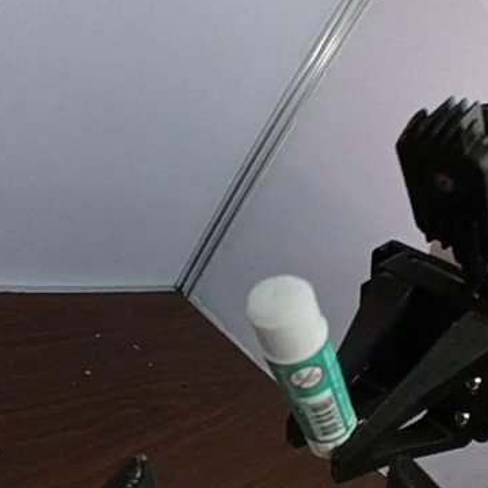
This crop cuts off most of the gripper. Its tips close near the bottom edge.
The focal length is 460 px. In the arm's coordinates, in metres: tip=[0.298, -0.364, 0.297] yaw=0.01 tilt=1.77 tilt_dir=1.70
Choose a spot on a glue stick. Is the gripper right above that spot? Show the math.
Glue stick: at (283, 312)
Spot straight below the gripper: below the image
Offset right in the image ≈ -0.015 m
Offset up in the image ≈ 0.021 m
Image right, in the arm's axes = (cos(yaw), sin(yaw)) = (cos(0.01), sin(0.01)) = (1.000, 0.010)
Image up, in the arm's axes = (-sin(yaw), cos(yaw)) = (-0.010, 1.000)
Move = offset right × image right + offset up × image up = -0.015 × (1.000, 0.010) + 0.021 × (-0.010, 1.000) = (-0.015, 0.021) m
New position = tip + move = (0.298, -0.364) + (-0.015, 0.021) = (0.283, -0.343) m
Distance to move = √((-0.015)² + 0.021²) = 0.026 m
Lined up (within 0.02 m)? 0.026 ≥ 0.02, so no
